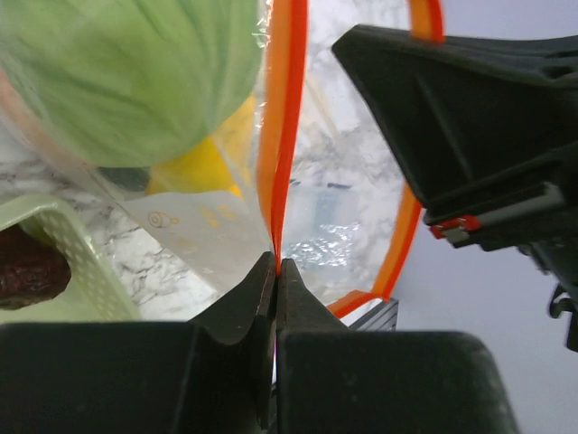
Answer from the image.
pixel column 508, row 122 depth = 0.126 m.
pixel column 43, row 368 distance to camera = 0.030 m.
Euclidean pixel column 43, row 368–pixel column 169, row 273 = 0.333 m.
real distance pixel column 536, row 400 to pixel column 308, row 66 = 0.741 m.
